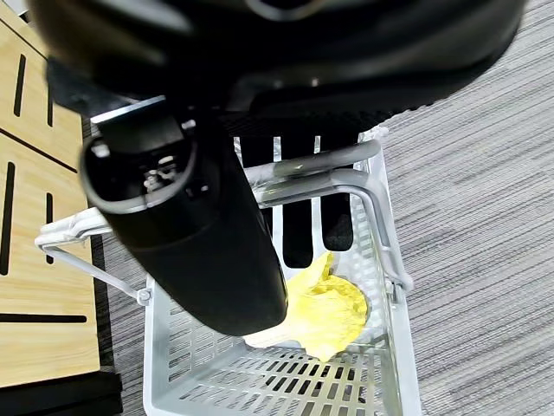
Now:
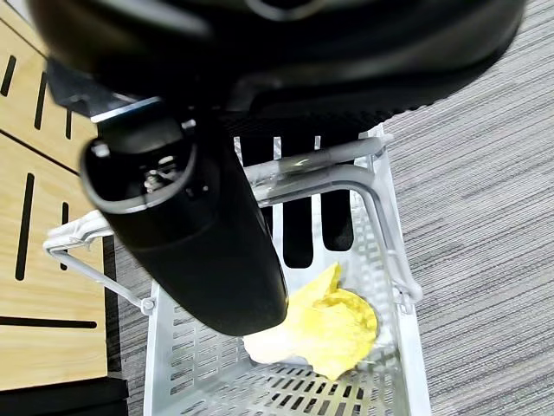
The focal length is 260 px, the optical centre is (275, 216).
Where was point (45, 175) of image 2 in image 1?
[27, 164]
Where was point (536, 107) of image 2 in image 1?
[526, 92]
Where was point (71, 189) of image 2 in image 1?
[55, 179]
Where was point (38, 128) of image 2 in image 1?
[18, 115]
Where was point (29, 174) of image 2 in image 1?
[10, 163]
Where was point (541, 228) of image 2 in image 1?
[530, 212]
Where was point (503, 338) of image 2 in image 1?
[493, 319]
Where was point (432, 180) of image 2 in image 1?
[424, 166]
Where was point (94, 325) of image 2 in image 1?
[84, 319]
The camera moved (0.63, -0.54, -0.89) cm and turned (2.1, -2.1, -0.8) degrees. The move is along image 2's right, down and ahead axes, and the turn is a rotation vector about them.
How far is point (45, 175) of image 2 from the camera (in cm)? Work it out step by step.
In image 1: (27, 164)
Lens distortion: small
Corrected for the turn = (27, 164) rotated by (-2.1, 2.1, 0.8) degrees = (47, 172)
Parallax in y = 172 - 175 = -3 px, too small to triangulate
Depth by eye ≈ 69.5 cm
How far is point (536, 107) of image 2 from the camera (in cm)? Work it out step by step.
In image 1: (526, 92)
Lens distortion: small
Corrected for the turn = (526, 92) rotated by (-2.1, 2.1, 0.8) degrees = (542, 103)
Parallax in x = 542 - 536 = 6 px, too small to triangulate
Depth by eye ≈ 64.3 cm
